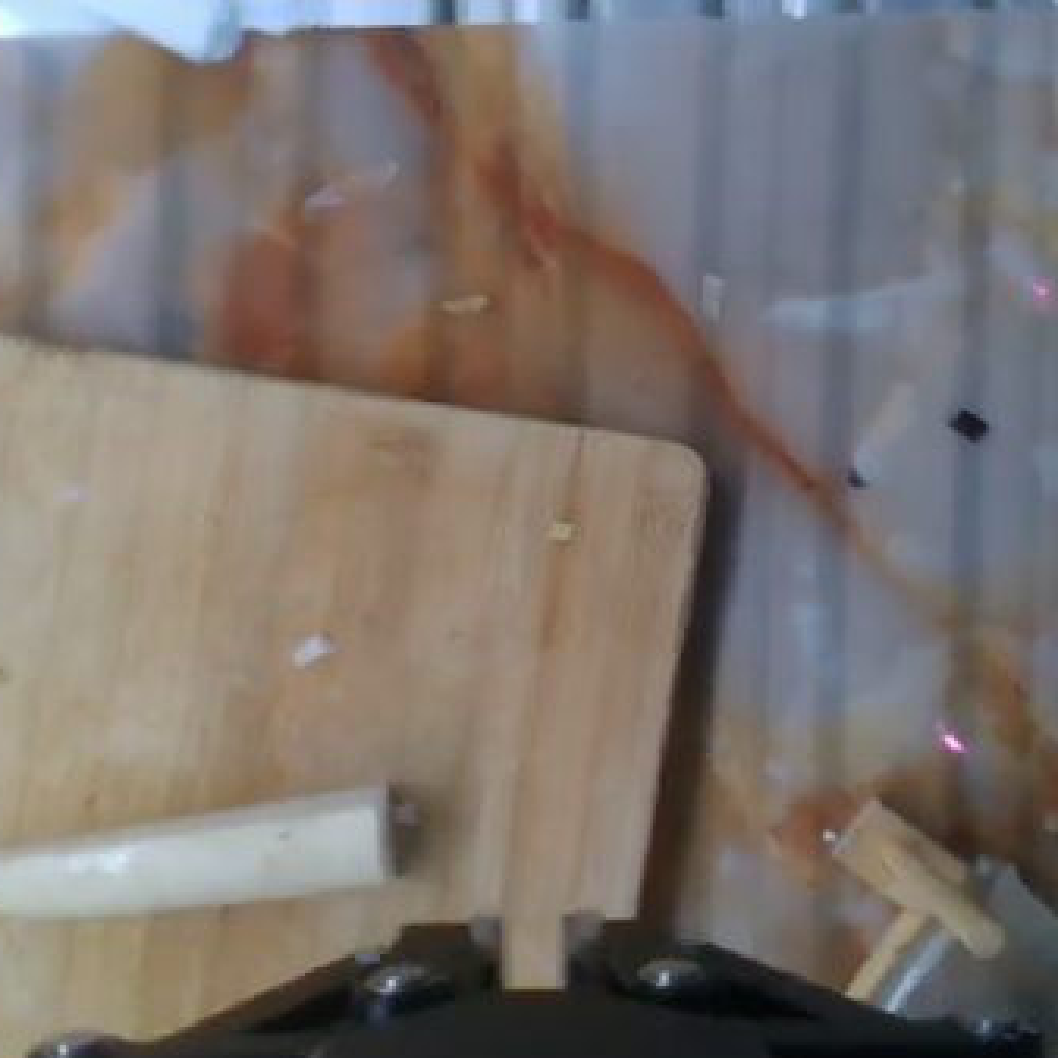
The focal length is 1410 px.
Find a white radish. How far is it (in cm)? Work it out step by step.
Pixel: (309, 846)
Edge pixels: (165, 822), (178, 909)
Span in the image = √((178 − 165)² + (909 − 822)²) = 88 px
Real span ≈ 2.4 cm
Distance from the camera = focal length × real span ÷ span in the image = 1410 × 2.4 ÷ 88 = 38.5 cm
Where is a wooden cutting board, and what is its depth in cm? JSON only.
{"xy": [149, 519], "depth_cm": 40.7}
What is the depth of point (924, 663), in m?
0.427
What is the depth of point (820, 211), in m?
0.425
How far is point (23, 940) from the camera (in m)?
0.405
